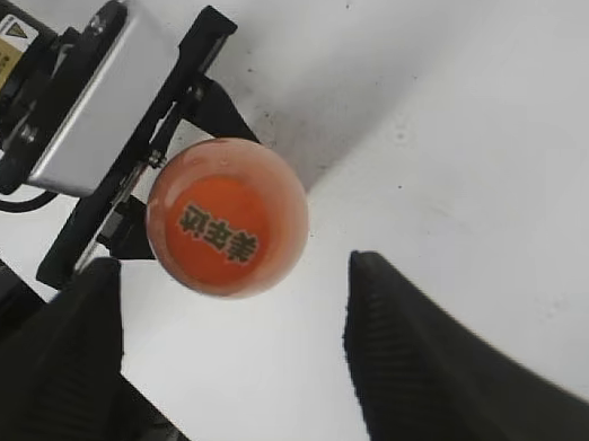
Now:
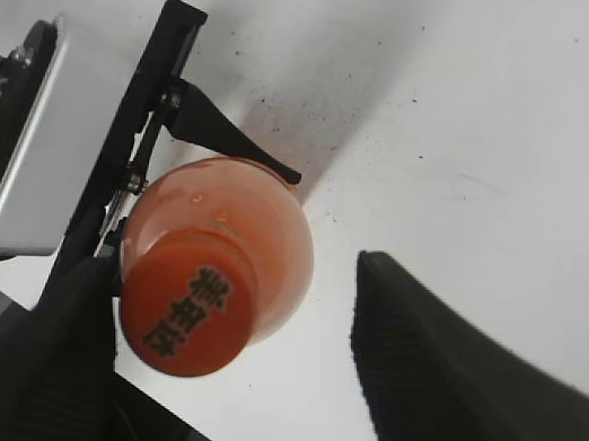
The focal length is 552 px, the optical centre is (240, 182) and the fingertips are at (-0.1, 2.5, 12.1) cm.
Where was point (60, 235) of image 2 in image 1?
[97, 181]
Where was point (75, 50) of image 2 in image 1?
[140, 26]
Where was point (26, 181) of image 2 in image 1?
[82, 128]
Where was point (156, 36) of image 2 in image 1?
[190, 36]
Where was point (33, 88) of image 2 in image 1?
[101, 52]
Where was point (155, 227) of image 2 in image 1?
[184, 182]
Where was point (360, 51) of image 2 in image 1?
[358, 86]
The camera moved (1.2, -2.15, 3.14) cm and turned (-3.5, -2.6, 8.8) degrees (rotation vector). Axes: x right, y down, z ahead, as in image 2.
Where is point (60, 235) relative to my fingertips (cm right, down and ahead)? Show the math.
Same point in image 1: (97, 181)
Lens distortion: small
Without the rotation = (97, 181) rotated by (3.5, 2.6, -8.8) degrees = (122, 167)
Shift in y = 167 - 235 = -68 px
Pixels from centre = 167 - 182 = -15 px
Depth = (focal length * move down - pixels from centre * move ahead) / shift = (552 * (-2.15) - (-15) * 3.14) / (-68) = (-1186.8 - (-47.1)) / (-68) = -1139.7 / (-68) = 16.8 cm
Right of the camera = (x - centre x) * depth / focal length = (60 - 240) * 16.8 / 552 = -5.5 cm
Down from the camera = (y - centre y) * depth / focal length = (235 - 182) * 16.8 / 552 = 1.6 cm
Offset = (right, down, depth) - fingertips = (-5.5, 1.6, 16.8) - (-0.1, 2.5, 12.1) = (-5.4, -0.9, 4.7) cm
Would closing now pinch that exact spot? no
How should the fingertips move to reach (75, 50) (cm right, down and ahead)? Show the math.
Same point in image 1: (140, 26)
Lens distortion: small
Without the rotation = (140, 26) rotated by (3.5, 2.6, -8.8) degrees = (139, 6)
Shift in x = 139 - 75 = 64 px
Pixels from centre = 139 - 240 = -101 px
Depth = (focal length * move right - pixels from centre * move ahead) / shift = (552 * 1.2 - (-101) * 3.14) / 64 = (662.4 - (-317.14)) / 64 = 979.54 / 64 = 15.3 cm
Right of the camera = (x - centre x) * depth / focal length = (75 - 240) * 15.3 / 552 = -4.6 cm
Down from the camera = (y - centre y) * depth / focal length = (50 - 182) * 15.3 / 552 = -3.7 cm
Offset = (right, down, depth) - fingertips = (-4.6, -3.7, 15.3) - (-0.1, 2.5, 12.1) = (-4.5, -6.2, 3.2) cm
Would closing now pinch that exact spot? no
